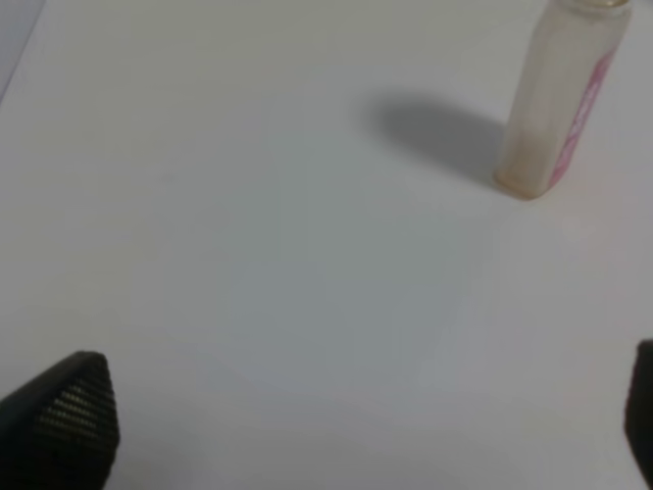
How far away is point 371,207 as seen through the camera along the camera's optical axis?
17.32 inches

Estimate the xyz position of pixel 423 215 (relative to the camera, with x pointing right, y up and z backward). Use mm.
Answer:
(69, 18, -435)

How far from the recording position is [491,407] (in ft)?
1.123

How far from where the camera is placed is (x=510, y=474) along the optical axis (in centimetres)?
32.1

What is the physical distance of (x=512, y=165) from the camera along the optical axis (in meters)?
0.439

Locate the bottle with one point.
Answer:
(561, 102)

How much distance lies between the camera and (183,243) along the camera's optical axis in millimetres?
421

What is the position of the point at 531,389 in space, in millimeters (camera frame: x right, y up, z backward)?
(115, -83, -349)

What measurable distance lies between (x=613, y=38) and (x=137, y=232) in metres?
0.320

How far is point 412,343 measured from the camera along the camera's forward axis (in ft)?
1.209

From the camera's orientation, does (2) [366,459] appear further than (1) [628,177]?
No

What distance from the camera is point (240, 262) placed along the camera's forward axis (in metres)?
0.410

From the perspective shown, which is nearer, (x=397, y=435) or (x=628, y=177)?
(x=397, y=435)

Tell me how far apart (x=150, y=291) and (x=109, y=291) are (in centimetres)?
2.6

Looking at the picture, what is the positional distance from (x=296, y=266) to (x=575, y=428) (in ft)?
0.618

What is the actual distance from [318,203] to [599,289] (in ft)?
0.631

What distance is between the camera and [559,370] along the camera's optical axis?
357 millimetres
